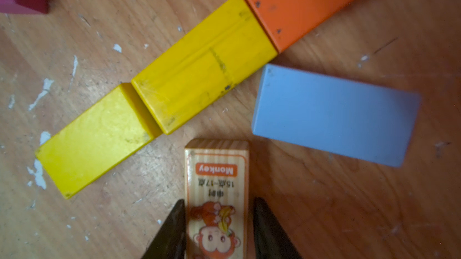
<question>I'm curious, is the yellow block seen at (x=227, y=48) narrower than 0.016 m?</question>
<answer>No</answer>
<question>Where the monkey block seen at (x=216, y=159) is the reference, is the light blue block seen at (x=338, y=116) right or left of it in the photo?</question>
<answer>Right</answer>
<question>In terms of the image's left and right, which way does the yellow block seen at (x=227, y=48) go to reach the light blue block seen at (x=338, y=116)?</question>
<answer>Right</answer>
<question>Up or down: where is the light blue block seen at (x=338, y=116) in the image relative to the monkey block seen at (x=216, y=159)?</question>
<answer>Up</answer>
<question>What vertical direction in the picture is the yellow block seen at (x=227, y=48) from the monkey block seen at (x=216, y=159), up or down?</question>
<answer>Up</answer>
